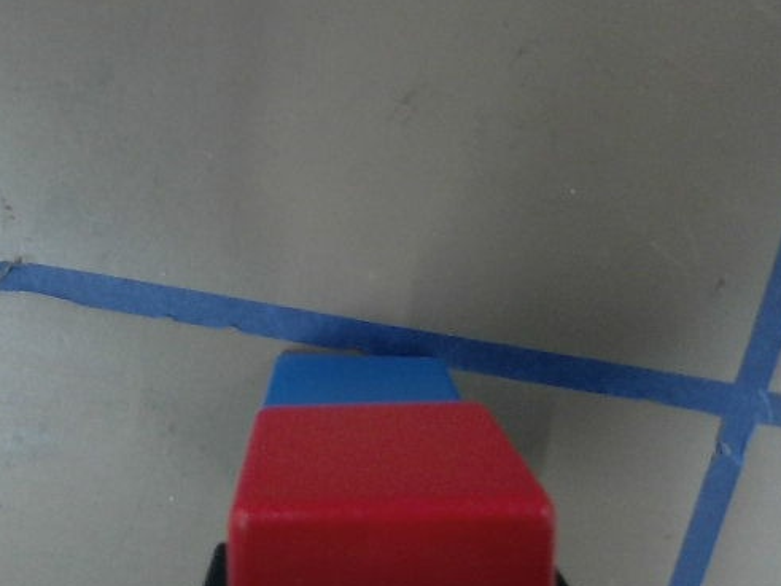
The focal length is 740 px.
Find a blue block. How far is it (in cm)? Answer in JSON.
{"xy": [306, 378], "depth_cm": 19.1}
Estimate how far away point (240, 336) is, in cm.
21.1
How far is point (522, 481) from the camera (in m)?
0.123
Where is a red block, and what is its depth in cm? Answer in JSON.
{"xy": [390, 567], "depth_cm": 11.9}
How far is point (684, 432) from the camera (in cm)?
21.6
